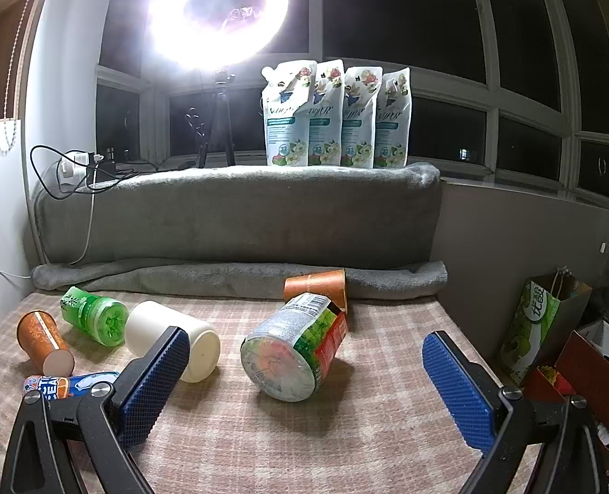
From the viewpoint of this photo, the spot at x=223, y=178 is 41.8 cm away.
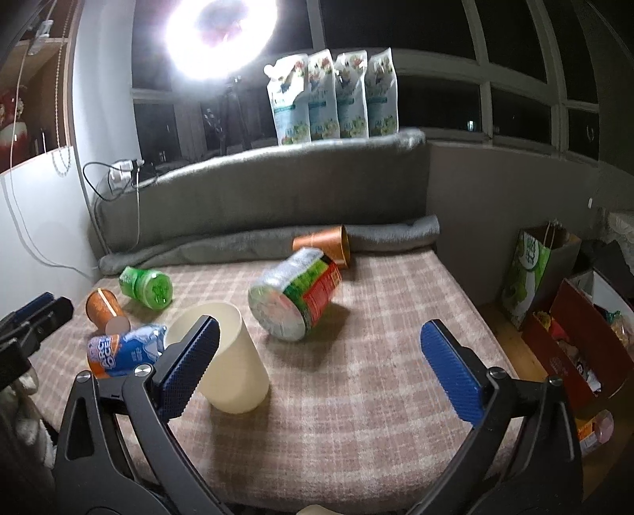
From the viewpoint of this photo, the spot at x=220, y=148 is 49.7 cm away.
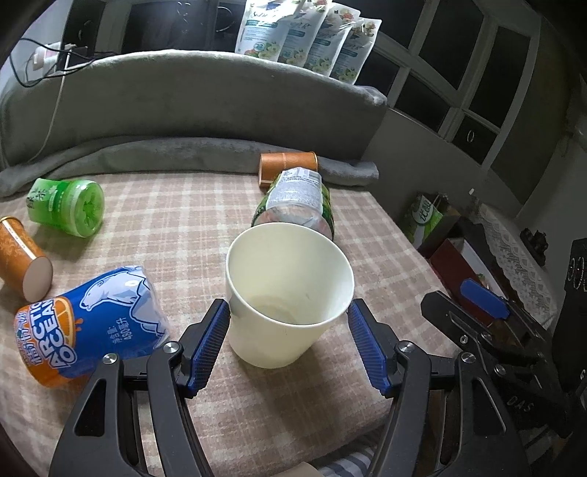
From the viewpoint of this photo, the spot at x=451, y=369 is 6.2 cm away.
